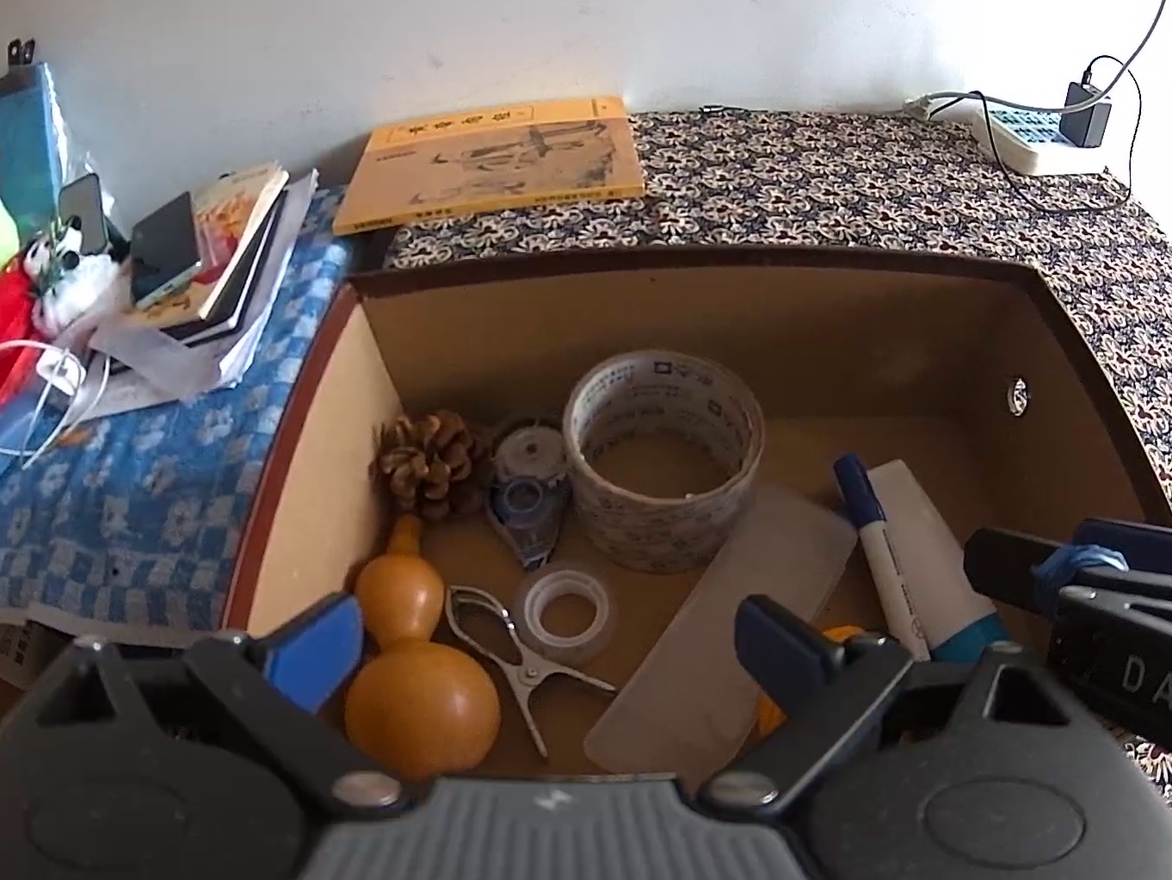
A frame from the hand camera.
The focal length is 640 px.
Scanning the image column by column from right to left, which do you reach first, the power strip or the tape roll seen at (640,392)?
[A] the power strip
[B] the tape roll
[A]
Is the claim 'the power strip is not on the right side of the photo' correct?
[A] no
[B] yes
[A]
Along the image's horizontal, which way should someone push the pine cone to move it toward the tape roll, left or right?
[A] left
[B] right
[B]
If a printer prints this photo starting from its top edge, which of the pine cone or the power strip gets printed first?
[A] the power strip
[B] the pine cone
[A]
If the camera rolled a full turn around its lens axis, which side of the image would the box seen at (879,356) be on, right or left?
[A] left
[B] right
[B]
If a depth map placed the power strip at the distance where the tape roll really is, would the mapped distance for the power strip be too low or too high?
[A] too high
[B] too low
[B]
